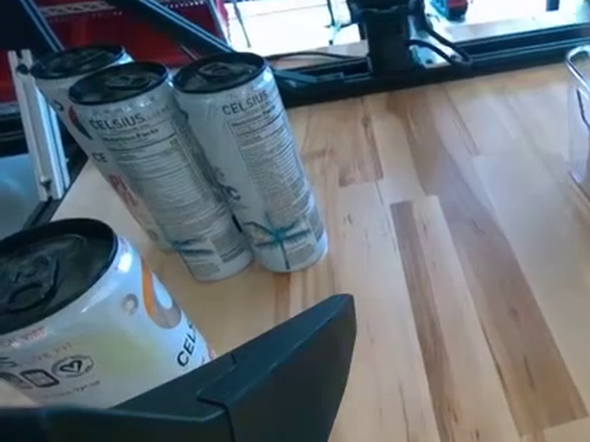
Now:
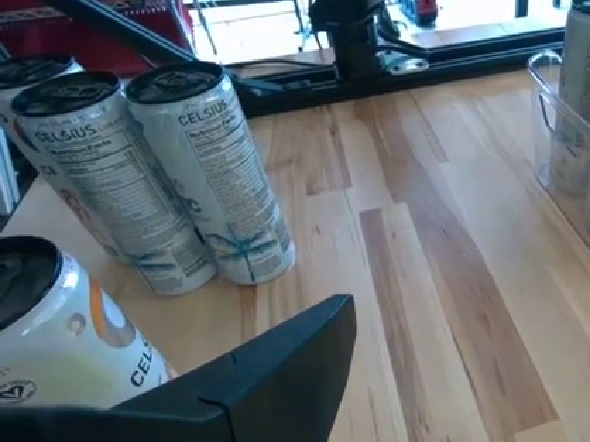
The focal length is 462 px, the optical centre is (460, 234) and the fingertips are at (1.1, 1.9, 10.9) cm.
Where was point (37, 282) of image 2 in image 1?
[94, 263]
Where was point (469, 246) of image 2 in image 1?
[500, 241]
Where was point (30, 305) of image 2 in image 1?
[88, 285]
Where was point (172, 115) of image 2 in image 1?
[216, 104]
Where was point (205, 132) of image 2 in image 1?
[246, 121]
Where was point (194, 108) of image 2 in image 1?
[236, 98]
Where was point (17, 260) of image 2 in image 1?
[76, 241]
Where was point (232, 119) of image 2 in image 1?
[272, 109]
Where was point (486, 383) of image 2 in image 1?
[515, 377]
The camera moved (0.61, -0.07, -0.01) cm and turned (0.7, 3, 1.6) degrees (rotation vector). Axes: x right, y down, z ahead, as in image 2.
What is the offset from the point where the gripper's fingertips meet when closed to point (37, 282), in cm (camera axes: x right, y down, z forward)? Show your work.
Same point in image 1: (94, 263)
Lens distortion: small
Without the rotation = (94, 263) rotated by (-0.7, -3, -1.6) degrees = (54, 281)
Disparity in x = 54 - 37 = 17 px
Pixels from centre = 54 - 460 = -406 px
Depth = (focal length * move right - pixels from centre * move ahead) / disparity = (462 * 0.61 - (-406) * (-0.01)) / 17 = (281.82 - 4.06) / 17 = 277.76 / 17 = 16.3 cm
Right of the camera ≈ -15.2 cm
Down from the camera ≈ 1.8 cm
Offset = (right, down, depth) - fingertips = (-15.2, 1.8, 16.3) - (1.1, 1.9, 10.9) = (-16.3, -0.1, 5.4) cm
Is that point where the fingertips would close? no
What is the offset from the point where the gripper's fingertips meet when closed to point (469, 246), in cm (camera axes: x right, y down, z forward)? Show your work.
Same point in image 1: (500, 241)
Lens distortion: small
Without the rotation = (500, 241) rotated by (-0.7, -3, -1.6) degrees = (476, 246)
Disparity in x = 476 - 469 = 7 px, too small to triangulate
Depth ≈ 37.8 cm
Right of the camera = (x - centre x) * depth / focal length = (469 - 460) * 37.8 / 462 = 0.7 cm
Down from the camera = (y - centre y) * depth / focal length = (246 - 234) * 37.8 / 462 = 1.0 cm
Offset = (right, down, depth) - fingertips = (0.7, 1.0, 37.8) - (1.1, 1.9, 10.9) = (-0.4, -0.9, 26.9) cm
Is that point where the fingertips would close? no
